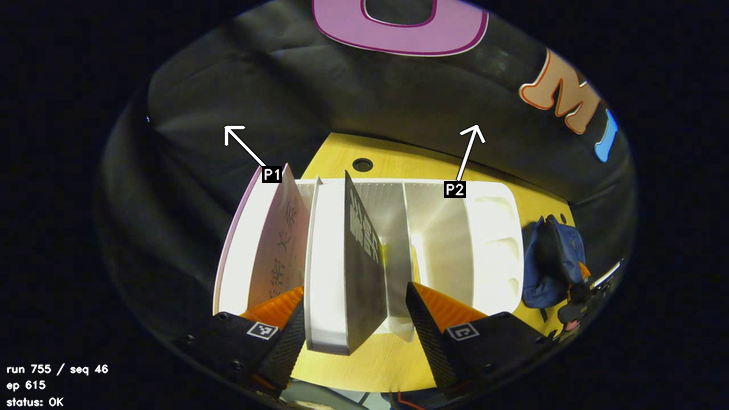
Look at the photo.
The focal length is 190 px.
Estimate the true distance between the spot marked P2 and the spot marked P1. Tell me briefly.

~55.2 cm

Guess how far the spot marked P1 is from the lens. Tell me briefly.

The depth is 28.1 cm.

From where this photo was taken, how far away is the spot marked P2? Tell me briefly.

Depth: 30.1 cm.

